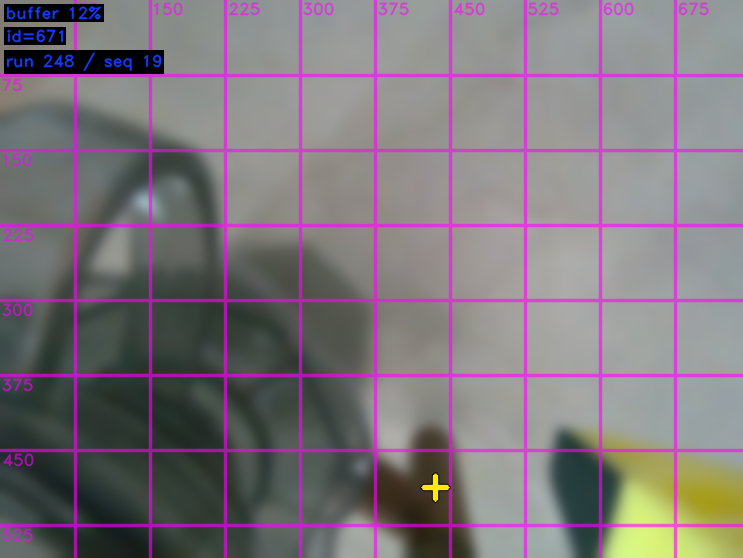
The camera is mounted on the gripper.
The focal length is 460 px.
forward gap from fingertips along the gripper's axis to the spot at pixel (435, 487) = 2.7 centimeters
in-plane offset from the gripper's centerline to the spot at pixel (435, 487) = 1.9 centimeters to the right and 4.3 centimeters down
